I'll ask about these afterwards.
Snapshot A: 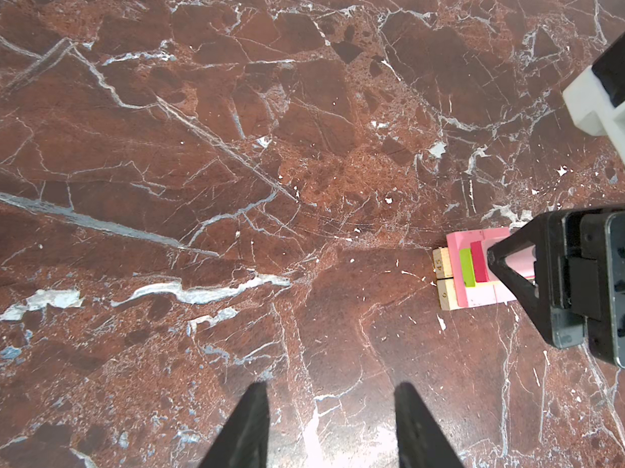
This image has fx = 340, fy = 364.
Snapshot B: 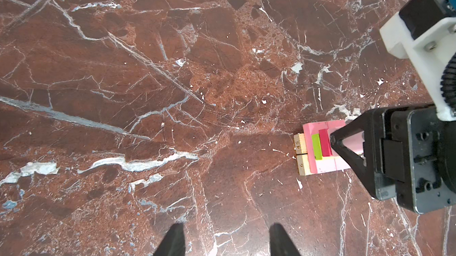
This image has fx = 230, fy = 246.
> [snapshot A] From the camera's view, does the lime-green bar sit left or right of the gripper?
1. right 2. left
1. right
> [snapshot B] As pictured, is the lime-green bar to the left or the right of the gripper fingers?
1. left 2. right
2. right
